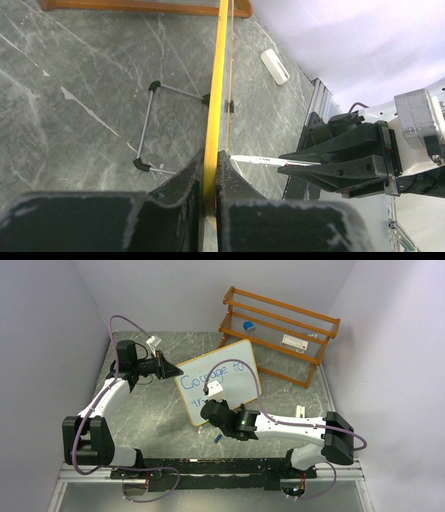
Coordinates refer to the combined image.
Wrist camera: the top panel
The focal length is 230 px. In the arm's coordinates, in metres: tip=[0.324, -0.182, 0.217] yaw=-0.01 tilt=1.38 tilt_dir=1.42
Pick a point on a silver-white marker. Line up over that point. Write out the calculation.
Silver-white marker: at (262, 159)
Going straight down, the gripper lands at: (125, 195)
Offset right in the image ≈ 0.135 m
Offset up in the image ≈ 0.043 m
Image right, in the arm's axes = (cos(yaw), sin(yaw)) = (cos(-0.01), sin(-0.01)) = (1.000, -0.010)
Image up, in the arm's axes = (-sin(yaw), cos(yaw)) = (0.010, 1.000)
Move = offset right × image right + offset up × image up = 0.135 × (1.000, -0.010) + 0.043 × (0.010, 1.000) = (0.135, 0.042) m
Goal = tip + move = (0.324, -0.182) + (0.135, 0.042) = (0.459, -0.140) m
Length of the move = √(0.135² + 0.042²) = 0.141 m
Lined up before moving (within 0.02 m)? 0.141 ≥ 0.02, so no
